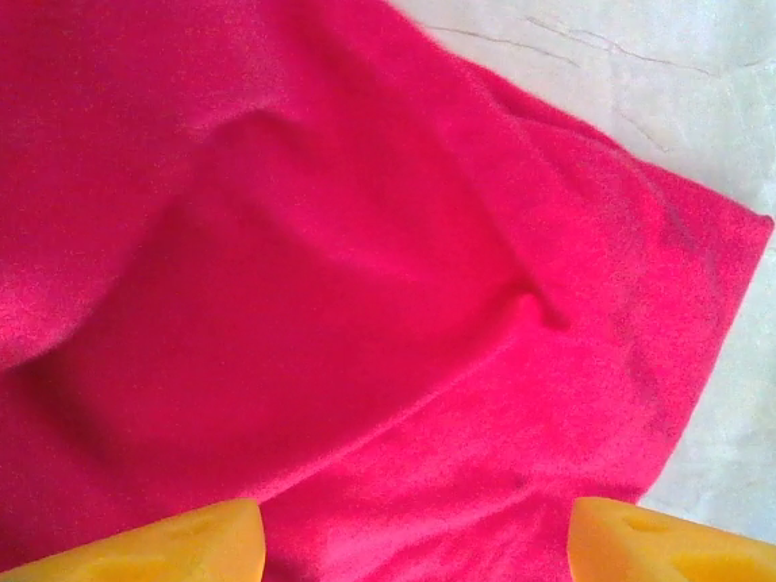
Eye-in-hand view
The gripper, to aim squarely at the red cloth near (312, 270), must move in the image up.
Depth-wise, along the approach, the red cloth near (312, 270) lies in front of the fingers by 63 mm.
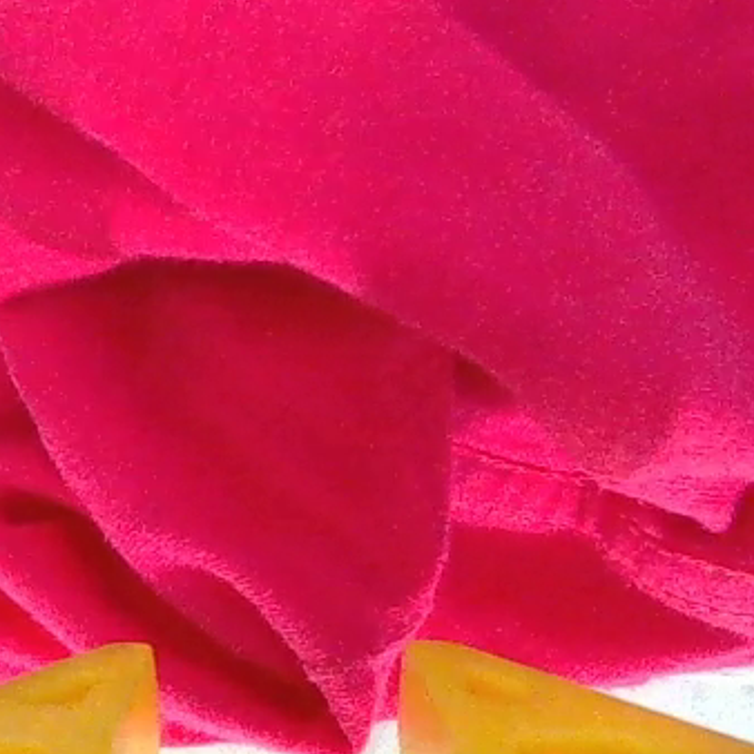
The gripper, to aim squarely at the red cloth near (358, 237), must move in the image up.
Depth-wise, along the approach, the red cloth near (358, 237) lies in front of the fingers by 21 mm.
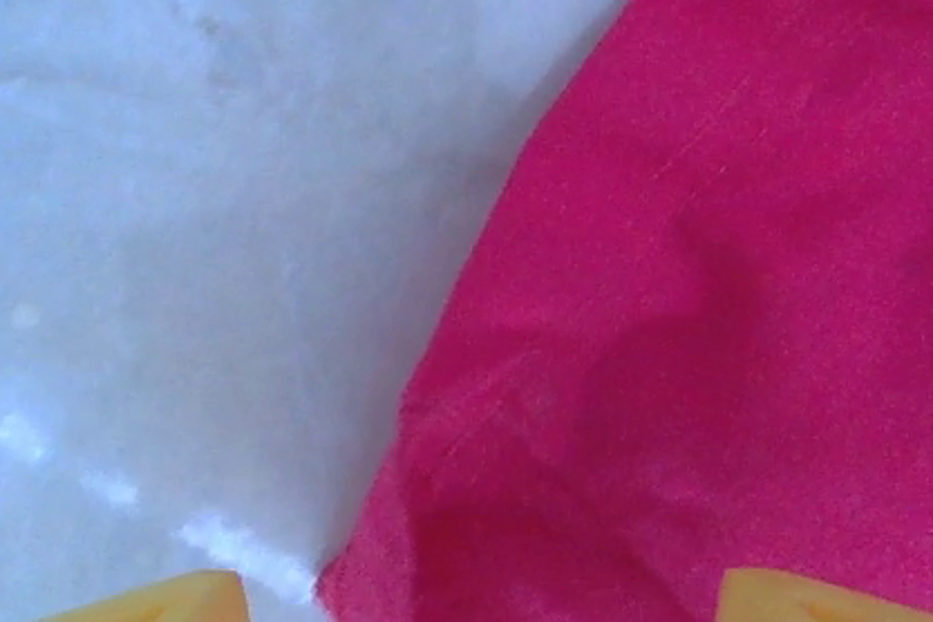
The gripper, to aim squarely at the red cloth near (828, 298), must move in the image up.
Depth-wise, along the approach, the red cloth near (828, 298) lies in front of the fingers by 38 mm.
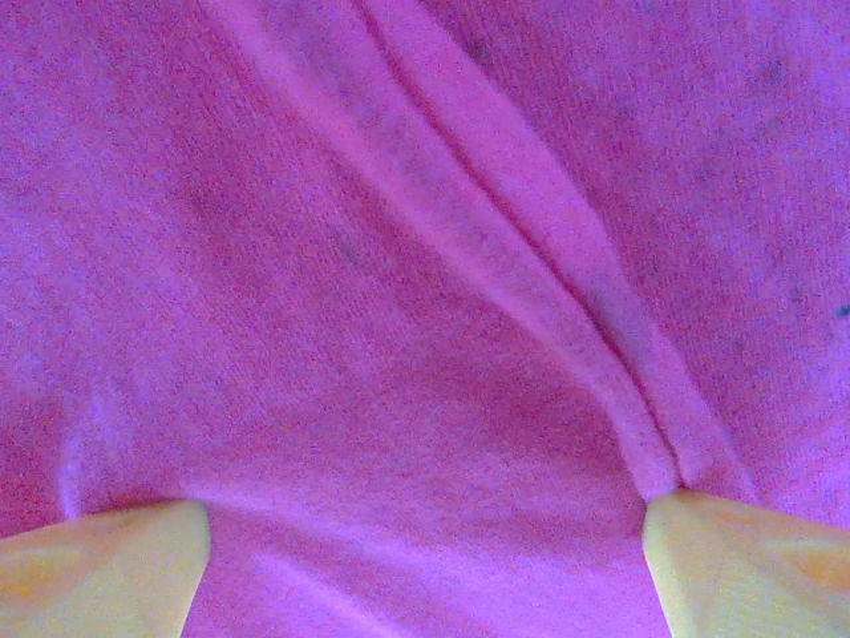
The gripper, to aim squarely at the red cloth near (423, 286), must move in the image up.
